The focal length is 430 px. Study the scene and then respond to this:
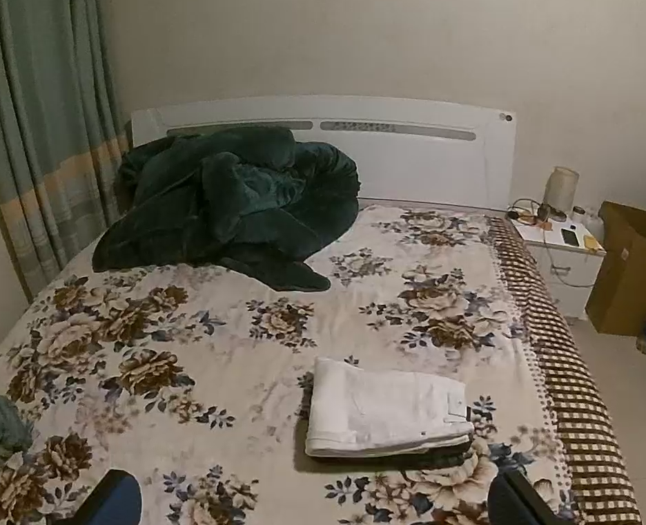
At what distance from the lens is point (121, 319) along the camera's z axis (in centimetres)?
113.7

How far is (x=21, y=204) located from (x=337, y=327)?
134.1 cm

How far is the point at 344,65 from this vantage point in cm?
179.7

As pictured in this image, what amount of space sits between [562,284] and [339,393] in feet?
4.922

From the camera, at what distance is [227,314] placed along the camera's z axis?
3.776 feet

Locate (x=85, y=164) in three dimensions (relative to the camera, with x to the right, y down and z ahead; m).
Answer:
(-1.122, -0.522, 1.772)

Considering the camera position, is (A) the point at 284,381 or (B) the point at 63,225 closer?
(A) the point at 284,381

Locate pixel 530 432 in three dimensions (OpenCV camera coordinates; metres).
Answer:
(0.453, 0.346, 0.776)

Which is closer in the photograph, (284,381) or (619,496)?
(619,496)

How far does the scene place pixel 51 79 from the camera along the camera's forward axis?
141.0 centimetres

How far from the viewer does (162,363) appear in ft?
3.206

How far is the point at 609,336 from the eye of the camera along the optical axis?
1.835 metres

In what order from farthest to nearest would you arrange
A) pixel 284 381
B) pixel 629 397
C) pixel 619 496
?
pixel 629 397 → pixel 284 381 → pixel 619 496

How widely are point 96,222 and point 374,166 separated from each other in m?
1.390

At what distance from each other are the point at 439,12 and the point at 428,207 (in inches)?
37.17

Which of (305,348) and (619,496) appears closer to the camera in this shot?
(619,496)

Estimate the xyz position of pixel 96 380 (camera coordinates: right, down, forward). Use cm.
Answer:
(-56.8, 27.3, 91.9)

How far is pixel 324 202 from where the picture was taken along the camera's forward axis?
1668 mm

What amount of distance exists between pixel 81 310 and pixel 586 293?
7.122ft

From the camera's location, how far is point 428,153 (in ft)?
6.241

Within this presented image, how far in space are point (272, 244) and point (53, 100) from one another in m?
1.195

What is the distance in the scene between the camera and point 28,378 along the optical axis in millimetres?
915

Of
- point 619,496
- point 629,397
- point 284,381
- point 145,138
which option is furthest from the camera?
point 145,138
